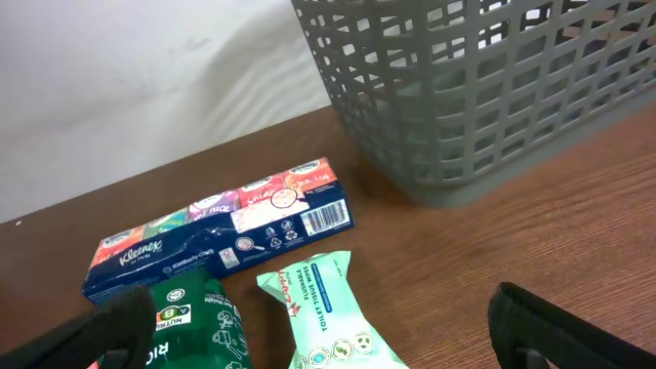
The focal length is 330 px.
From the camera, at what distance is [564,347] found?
6.6 centimetres

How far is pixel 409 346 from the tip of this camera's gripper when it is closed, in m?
0.178

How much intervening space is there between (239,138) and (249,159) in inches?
3.79

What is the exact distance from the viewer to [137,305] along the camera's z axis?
3.25 inches

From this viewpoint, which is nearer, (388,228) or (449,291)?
(449,291)

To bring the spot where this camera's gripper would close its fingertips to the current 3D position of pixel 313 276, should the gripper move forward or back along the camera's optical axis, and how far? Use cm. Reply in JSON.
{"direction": "forward", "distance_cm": 16.8}

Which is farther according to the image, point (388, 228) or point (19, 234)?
point (19, 234)

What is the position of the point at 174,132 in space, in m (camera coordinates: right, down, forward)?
(-0.270, -0.092, 0.582)

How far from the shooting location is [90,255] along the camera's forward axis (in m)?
0.437

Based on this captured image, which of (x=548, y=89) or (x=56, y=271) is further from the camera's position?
(x=56, y=271)

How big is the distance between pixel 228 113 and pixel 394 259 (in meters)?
0.418

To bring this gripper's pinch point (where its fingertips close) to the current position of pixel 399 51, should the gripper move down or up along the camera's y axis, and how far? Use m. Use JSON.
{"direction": "up", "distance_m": 0.128}

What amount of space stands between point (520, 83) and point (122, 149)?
599mm

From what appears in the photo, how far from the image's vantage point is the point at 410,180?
331 mm

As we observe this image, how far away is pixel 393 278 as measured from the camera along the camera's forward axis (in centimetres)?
29.0

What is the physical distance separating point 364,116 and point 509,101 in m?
0.132

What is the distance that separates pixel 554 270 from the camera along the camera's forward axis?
25.7cm

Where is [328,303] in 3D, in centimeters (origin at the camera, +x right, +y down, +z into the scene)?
(0.0, 8.6, 24.1)

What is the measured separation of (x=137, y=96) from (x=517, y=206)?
1.845 feet

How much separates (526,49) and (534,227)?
151 mm

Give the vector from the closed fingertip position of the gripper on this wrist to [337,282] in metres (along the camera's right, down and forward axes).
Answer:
(0.008, 0.041, 0.160)

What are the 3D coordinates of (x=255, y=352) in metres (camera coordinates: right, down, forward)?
(-0.059, 0.135, 0.268)

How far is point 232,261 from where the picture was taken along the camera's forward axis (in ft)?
1.087

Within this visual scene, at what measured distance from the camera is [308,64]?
57.6cm

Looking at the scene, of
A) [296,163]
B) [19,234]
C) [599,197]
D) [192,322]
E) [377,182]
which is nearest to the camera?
[192,322]

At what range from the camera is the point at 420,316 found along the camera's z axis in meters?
0.256

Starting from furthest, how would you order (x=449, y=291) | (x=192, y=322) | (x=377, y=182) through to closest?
(x=377, y=182), (x=449, y=291), (x=192, y=322)
